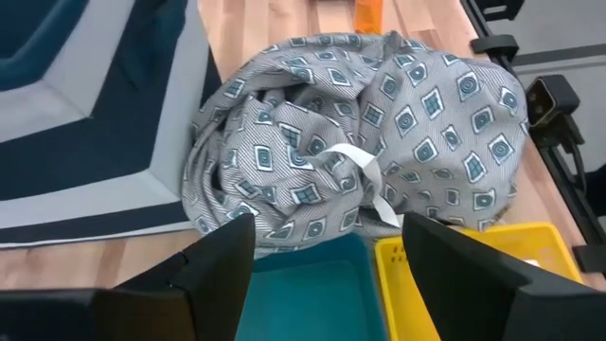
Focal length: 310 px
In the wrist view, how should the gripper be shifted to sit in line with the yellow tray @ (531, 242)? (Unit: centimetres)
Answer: 19.3cm to the right / 9.5cm down.
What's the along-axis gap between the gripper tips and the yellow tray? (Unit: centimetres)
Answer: 13.9cm.
